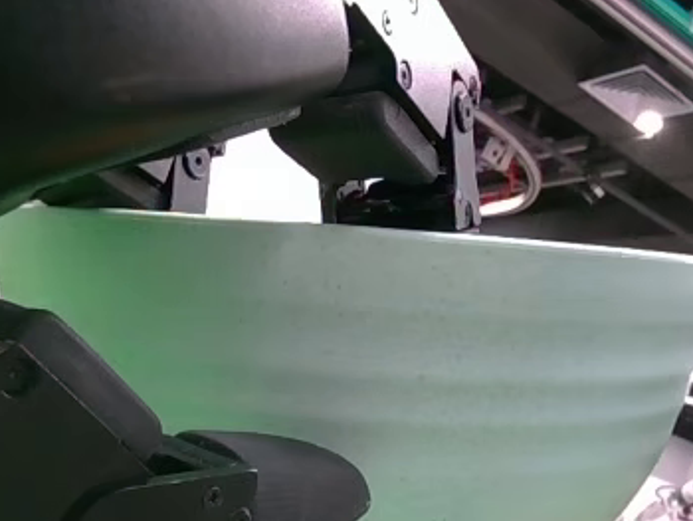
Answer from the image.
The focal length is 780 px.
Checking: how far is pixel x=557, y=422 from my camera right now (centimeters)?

12.7 cm

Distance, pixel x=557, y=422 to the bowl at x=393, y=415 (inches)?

1.1 in

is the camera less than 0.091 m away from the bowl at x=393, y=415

no

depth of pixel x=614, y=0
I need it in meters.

3.538 m

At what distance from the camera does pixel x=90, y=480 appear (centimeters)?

8.1 cm

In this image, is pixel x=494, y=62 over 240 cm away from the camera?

yes

